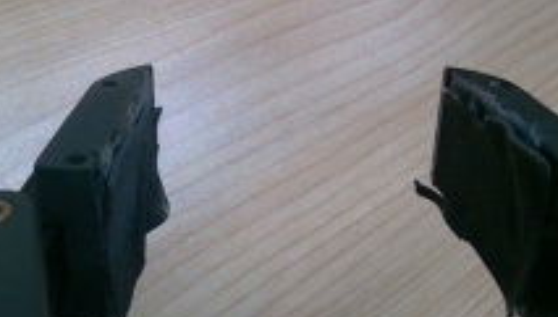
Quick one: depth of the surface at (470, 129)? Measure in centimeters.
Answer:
Seen from the camera, the surface at (470, 129) lies at a depth of 9.0 centimeters.
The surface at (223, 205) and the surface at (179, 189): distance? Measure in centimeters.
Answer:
A straight line from the surface at (223, 205) to the surface at (179, 189) would be 1.3 centimeters long.
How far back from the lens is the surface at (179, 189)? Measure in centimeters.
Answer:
From the viewpoint of this photo, the surface at (179, 189) is 14.9 centimeters away.
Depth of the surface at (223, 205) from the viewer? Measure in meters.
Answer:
The distance between the lens and the surface at (223, 205) is 0.152 meters.
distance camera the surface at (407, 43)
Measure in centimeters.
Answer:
Along the camera's viewing axis, the surface at (407, 43) is 19.4 centimeters out.
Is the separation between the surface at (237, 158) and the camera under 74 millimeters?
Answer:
no
